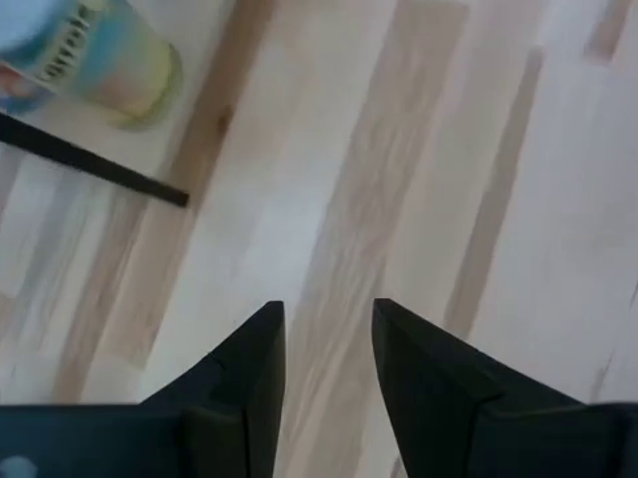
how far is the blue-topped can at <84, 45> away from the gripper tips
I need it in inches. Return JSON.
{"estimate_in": 7.1}
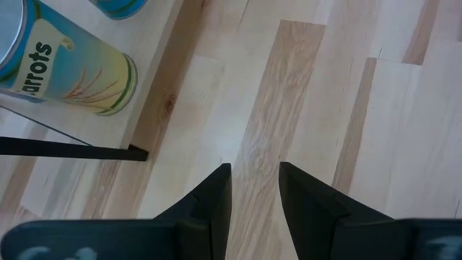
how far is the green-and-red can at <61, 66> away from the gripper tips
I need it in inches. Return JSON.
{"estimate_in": 6.0}
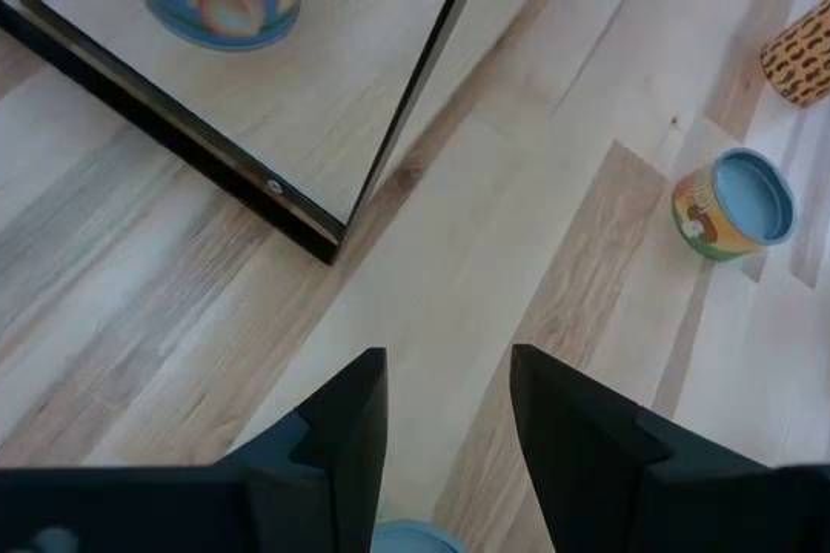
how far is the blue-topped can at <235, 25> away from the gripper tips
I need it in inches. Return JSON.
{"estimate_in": 7.4}
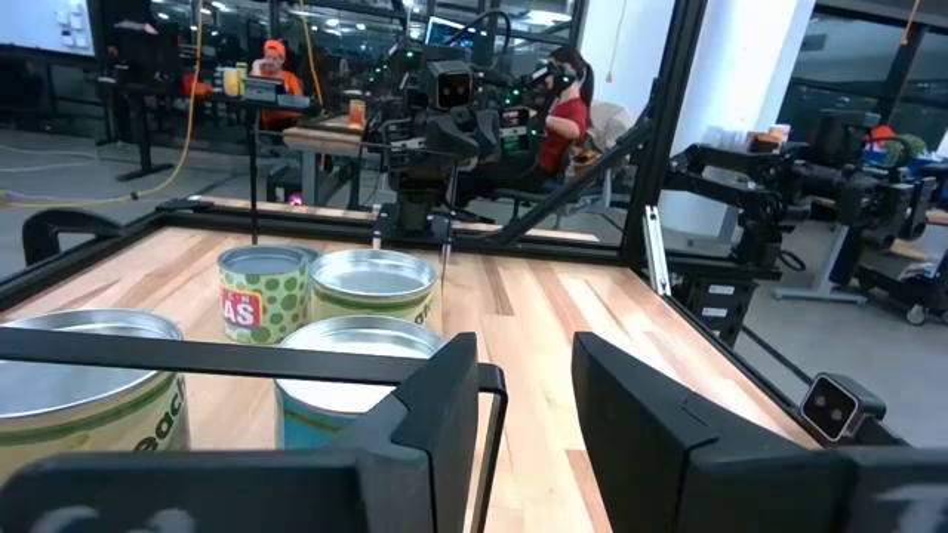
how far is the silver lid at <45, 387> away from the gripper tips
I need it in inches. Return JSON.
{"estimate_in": 5.6}
